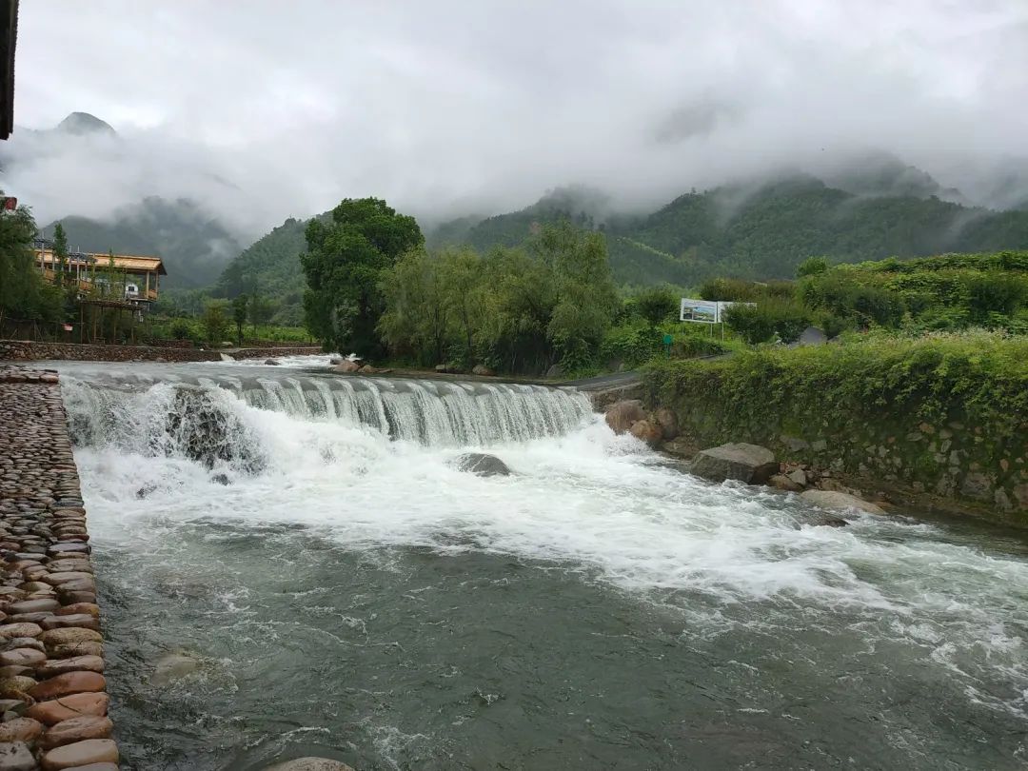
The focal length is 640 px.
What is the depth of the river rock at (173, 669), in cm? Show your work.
Endpoints: (151, 679), (199, 661)
True size ≈ 34.2 cm
Size in the image = √((199 − 151)² + (679 − 661)²) = 51 px
Distance = focal length × true size / size in the image = 640 × 34.2 / 51 = 429.2 cm
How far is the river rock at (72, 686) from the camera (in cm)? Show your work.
Endpoints: (28, 692), (105, 678)
True size ≈ 29.7 cm
Size in the image = √((105 − 28)² + (692 − 678)²) = 78 px
Distance = focal length × true size / size in the image = 640 × 29.7 / 78 = 243.7 cm
